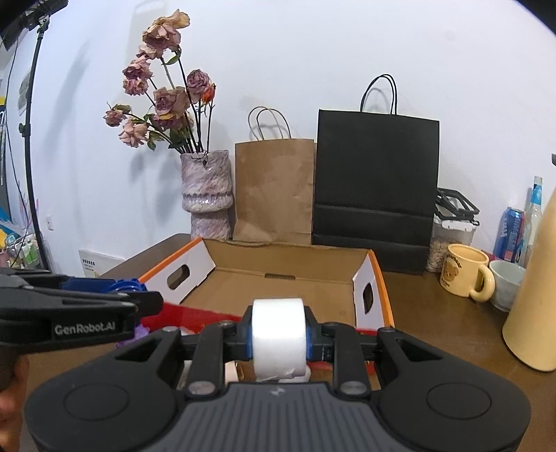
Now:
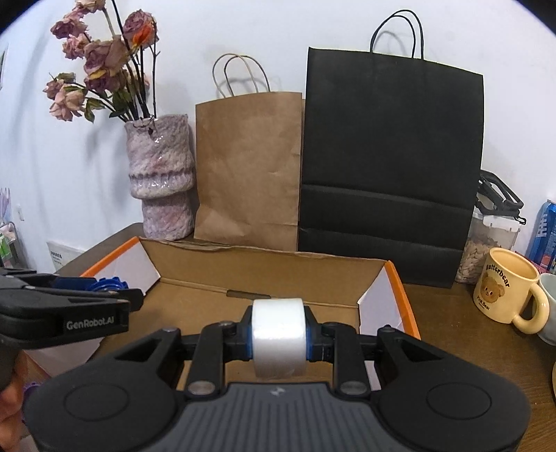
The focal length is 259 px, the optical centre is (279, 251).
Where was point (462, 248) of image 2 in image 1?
[428, 245]
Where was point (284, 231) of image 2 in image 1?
[302, 237]
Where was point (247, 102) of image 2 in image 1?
[275, 144]
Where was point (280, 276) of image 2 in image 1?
[302, 262]
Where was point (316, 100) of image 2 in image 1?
[324, 145]
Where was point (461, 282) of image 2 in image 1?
[432, 272]
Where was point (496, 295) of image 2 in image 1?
[453, 275]
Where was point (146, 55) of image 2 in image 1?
hidden
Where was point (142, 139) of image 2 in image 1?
[197, 168]
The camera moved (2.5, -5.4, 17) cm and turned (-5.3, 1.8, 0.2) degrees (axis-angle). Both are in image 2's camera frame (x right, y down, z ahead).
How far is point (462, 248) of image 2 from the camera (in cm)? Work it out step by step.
Match in image 1: (428, 245)
Lens distortion: too large to triangulate
Depth ~ 31.4 cm
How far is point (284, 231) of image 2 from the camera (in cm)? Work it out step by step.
Match in image 1: (302, 237)
Lens distortion: small
Corrected for the turn = (302, 237) rotated by (5.3, -1.8, -0.2) degrees = (294, 213)
Shift in y = 213 - 231 = -18 px
Pixels from centre = 213 - 251 = -38 px
Depth = (focal length * move down - pixels from centre * move ahead) / shift = (259 * (-5.4) - (-38) * 17) / (-18) = (-1398.6 - (-646)) / (-18) = -752.6 / (-18) = 41.8 cm
